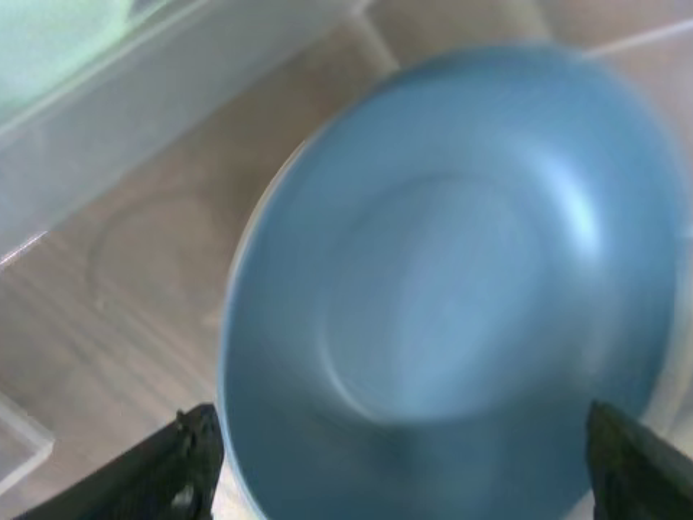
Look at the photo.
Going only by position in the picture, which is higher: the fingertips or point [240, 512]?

The fingertips

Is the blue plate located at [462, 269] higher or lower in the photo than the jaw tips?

Higher

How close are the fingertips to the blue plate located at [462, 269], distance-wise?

Around 12.5 cm

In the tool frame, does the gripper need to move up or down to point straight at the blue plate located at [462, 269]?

Down

